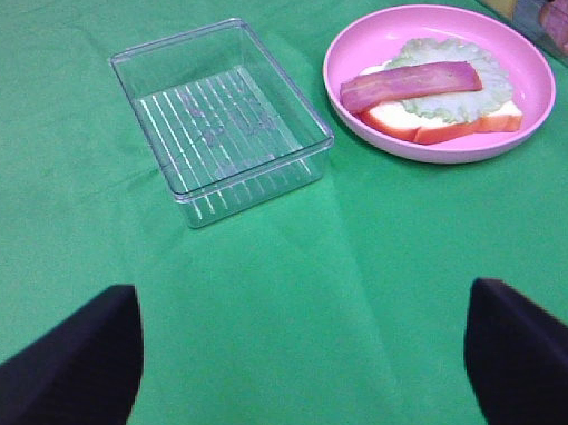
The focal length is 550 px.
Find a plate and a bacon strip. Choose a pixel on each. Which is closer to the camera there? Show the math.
Plate: at (372, 39), depth: about 57.2 cm
Bacon strip: at (364, 91), depth: about 50.4 cm
Compare the depths: 50.4 < 57.2
Closer to the camera: bacon strip
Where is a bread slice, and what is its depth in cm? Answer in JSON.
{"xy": [389, 117], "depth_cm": 48.5}
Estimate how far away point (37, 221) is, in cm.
44.2
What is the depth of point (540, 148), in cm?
48.9
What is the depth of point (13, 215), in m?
0.45
